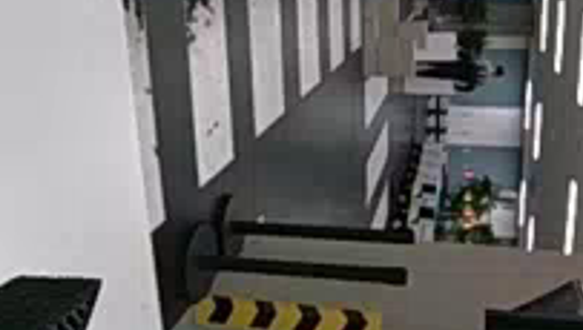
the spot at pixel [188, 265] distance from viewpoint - 258cm
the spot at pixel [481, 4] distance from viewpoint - 1187cm
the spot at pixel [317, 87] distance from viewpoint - 466cm
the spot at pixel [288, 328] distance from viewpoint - 260cm
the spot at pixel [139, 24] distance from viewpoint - 214cm
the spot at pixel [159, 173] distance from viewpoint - 236cm
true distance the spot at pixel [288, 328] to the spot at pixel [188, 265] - 48cm
